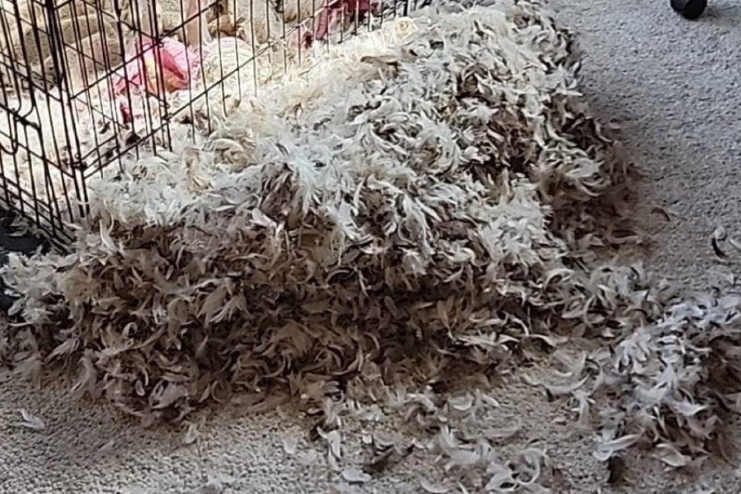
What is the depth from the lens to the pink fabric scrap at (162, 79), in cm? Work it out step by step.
Edge pixels: (113, 83), (198, 55)
Actual span across the view ≈ 14.4 cm
Span in pixels = √((198 − 113)² + (83 − 55)²) = 89 px
Focal length ≈ 1250 px
Distance from the camera = focal length × actual span / span in pixels = 1250 × 14.4 / 89 = 202.2 cm
